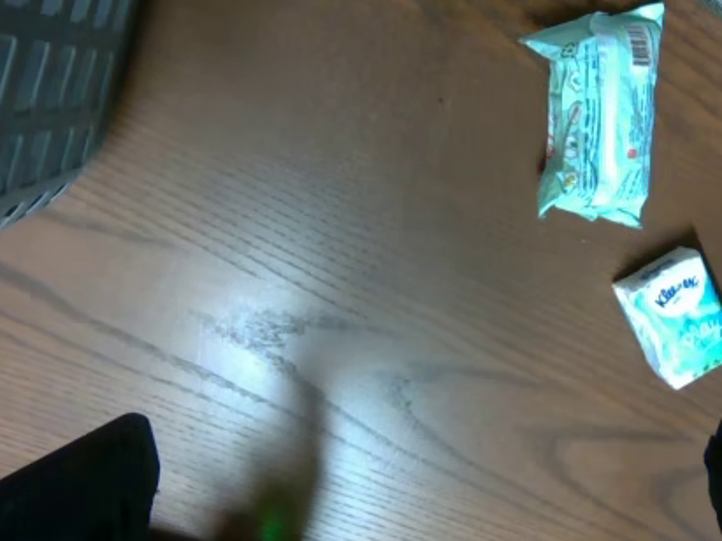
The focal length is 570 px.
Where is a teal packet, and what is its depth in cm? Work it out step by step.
Location: (601, 50)
Edge pixels: (577, 213), (594, 12)
Span in the image = sqrt((594 - 577)**2 + (213 - 12)**2) = 202 px
Real span ~ 10.9 cm
Depth = focal length * real span / span in the image = 570 * 10.9 / 202 = 30.8 cm
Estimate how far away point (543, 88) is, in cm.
33.6
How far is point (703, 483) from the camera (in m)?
0.407
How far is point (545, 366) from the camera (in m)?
0.376
